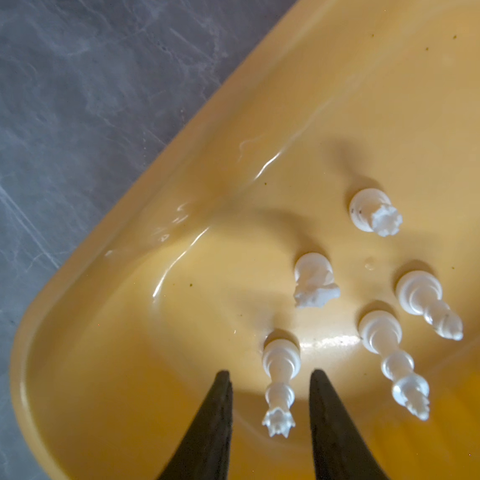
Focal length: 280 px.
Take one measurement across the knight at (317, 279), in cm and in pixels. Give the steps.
Actual size ≈ 1.8 cm
Endpoints: (295, 280), (334, 279)
Size in the image = √((334 − 295)² + (280 − 279)²) = 39 px
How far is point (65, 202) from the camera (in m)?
0.14
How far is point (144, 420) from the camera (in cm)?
12.4
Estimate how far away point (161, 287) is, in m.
0.14
